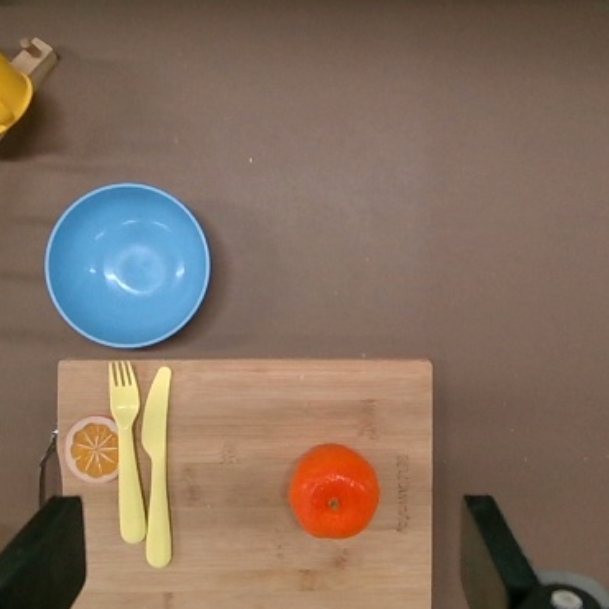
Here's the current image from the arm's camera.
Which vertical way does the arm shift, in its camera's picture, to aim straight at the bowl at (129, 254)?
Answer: Up
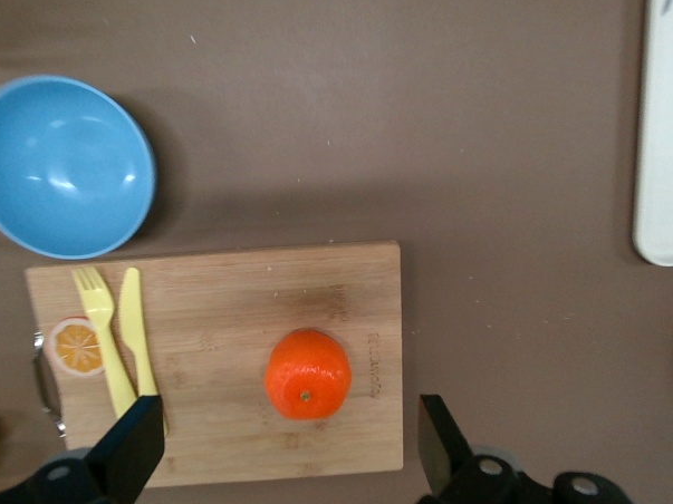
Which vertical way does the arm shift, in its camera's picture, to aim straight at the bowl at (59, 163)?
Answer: Up
